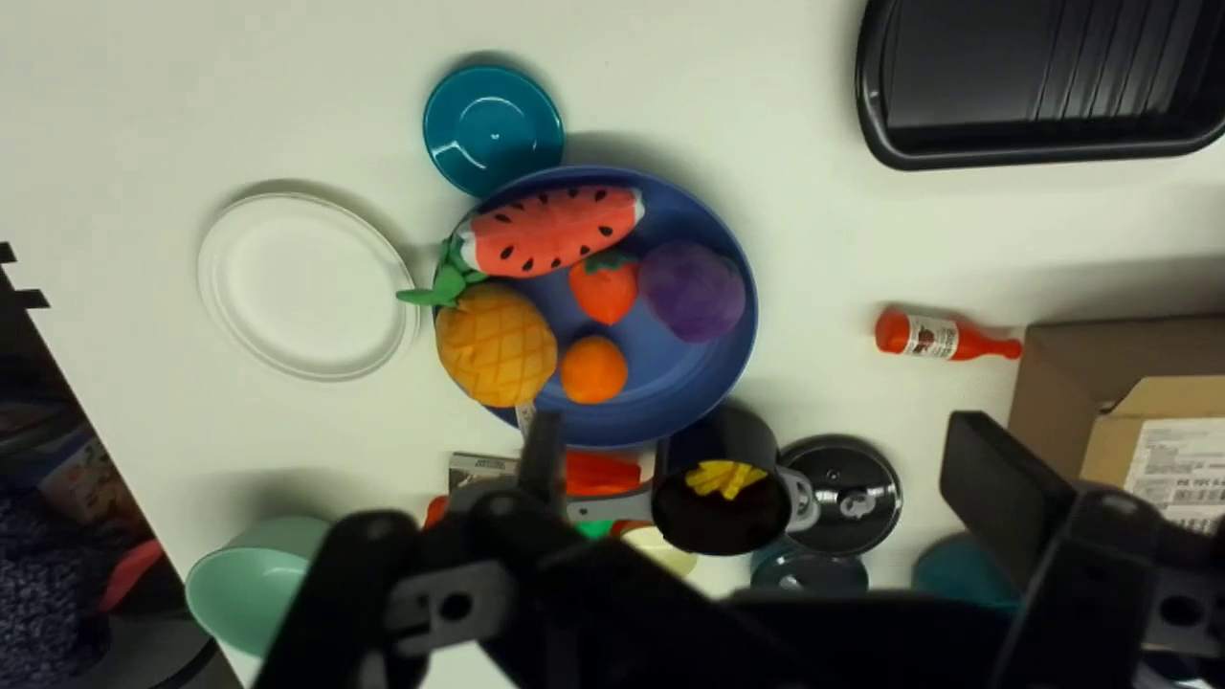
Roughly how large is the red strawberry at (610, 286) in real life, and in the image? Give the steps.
True size: about 5.0 cm
Edges: (593, 254), (625, 314)
Size in pixels = sqrt((625 - 593)^2 + (314 - 254)^2) = 68 px
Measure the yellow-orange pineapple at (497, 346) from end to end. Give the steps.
True size: about 9.1 cm
Edges: (456, 299), (537, 393)
Size in pixels = sqrt((537 - 456)^2 + (393 - 299)^2) = 124 px
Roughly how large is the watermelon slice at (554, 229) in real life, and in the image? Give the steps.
True size: about 13.1 cm
Edges: (461, 259), (642, 201)
Size in pixels = sqrt((642 - 461)^2 + (259 - 201)^2) = 190 px
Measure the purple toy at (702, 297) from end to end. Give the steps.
True size: about 7.9 cm
Edges: (652, 251), (733, 326)
Size in pixels = sqrt((733 - 652)^2 + (326 - 251)^2) = 110 px
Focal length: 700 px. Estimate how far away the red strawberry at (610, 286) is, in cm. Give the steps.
Depth = focal length * true size / size in pixels = 700 * 5.0 / 68 = 51.5 cm
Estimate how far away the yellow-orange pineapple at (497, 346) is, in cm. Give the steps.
Depth = focal length * true size / size in pixels = 700 * 9.1 / 124 = 51.4 cm
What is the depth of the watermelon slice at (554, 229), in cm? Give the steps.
Depth = focal length * true size / size in pixels = 700 * 13.1 / 190 = 48.3 cm
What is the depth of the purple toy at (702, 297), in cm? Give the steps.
Depth = focal length * true size / size in pixels = 700 * 7.9 / 110 = 50.3 cm
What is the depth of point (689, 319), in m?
0.489
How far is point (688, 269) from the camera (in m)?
0.484
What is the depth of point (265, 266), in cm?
56.8
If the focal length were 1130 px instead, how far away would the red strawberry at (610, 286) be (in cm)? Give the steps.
Depth = focal length * true size / size in pixels = 1130 * 5.0 / 68 = 83.1 cm
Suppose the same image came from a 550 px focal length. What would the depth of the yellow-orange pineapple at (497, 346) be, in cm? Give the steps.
Depth = focal length * true size / size in pixels = 550 * 9.1 / 124 = 40.4 cm
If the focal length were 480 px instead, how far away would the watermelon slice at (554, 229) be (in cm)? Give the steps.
Depth = focal length * true size / size in pixels = 480 * 13.1 / 190 = 33.1 cm
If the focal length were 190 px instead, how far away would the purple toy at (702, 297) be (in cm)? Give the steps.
Depth = focal length * true size / size in pixels = 190 * 7.9 / 110 = 13.6 cm
